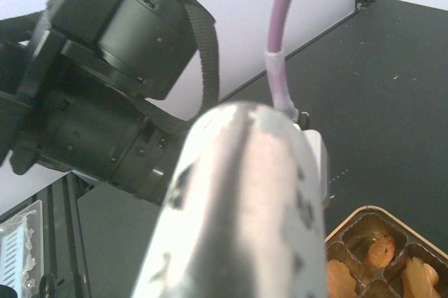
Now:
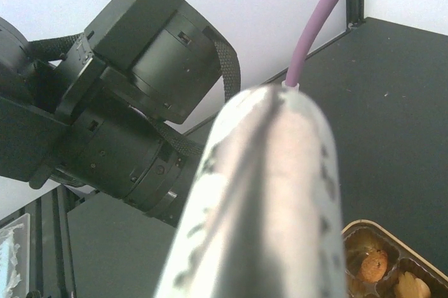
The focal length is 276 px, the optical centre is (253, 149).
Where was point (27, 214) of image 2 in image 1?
[39, 201]
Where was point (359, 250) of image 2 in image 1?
[366, 235]
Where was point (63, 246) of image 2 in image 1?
[75, 231]
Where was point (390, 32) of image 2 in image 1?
[401, 11]
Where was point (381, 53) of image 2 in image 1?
[391, 34]
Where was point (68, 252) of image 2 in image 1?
[80, 237]
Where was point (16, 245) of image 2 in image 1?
[30, 230]
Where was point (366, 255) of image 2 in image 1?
[373, 240]
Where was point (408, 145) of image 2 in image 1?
[418, 129]
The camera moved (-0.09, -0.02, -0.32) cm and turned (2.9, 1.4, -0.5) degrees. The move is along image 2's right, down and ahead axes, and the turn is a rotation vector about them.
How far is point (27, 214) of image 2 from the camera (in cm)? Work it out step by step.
In image 1: (39, 201)
Lens distortion: small
Without the rotation = (39, 201) rotated by (-2.9, -1.4, 0.5) degrees = (25, 215)
Shift in x = 25 - 27 = -2 px, too small to triangulate
Depth by eye ≈ 46.4 cm
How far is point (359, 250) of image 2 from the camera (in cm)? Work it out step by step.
In image 1: (366, 235)
Lens distortion: small
Without the rotation = (366, 235) rotated by (-2.9, -1.4, 0.5) degrees = (359, 251)
Shift in y = 251 - 250 = 1 px, too small to triangulate
Depth by eye ≈ 26.0 cm
